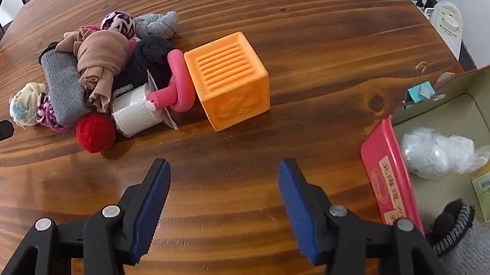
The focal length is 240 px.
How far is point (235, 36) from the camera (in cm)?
20.1
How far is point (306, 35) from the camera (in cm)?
25.5
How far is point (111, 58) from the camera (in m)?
0.21
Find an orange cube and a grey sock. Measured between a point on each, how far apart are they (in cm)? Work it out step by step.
Orange cube: pixel (229, 76), depth ≈ 18.0 cm
Grey sock: pixel (66, 98), depth ≈ 19.9 cm
Gap across the image ≈ 15.5 cm
Depth gap = 19.9 - 18.0 = 1.9 cm
Total distance = √(gap across the image² + depth gap²) = √(15.5² + 1.9²) = 15.6 cm
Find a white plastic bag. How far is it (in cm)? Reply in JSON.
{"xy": [427, 159], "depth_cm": 12.7}
